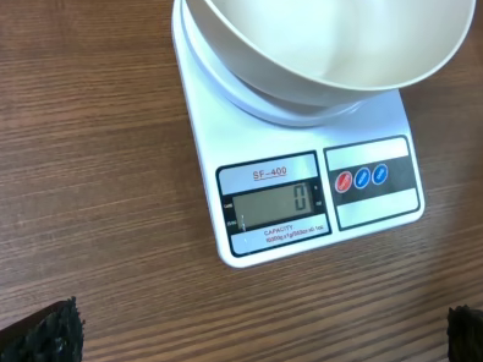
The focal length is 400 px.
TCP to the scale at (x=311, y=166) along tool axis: 6.5 inches
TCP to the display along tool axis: 5.8 inches
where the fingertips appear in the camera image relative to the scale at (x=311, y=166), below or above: below
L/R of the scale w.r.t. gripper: right
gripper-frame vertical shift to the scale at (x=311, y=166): 1.2 inches down
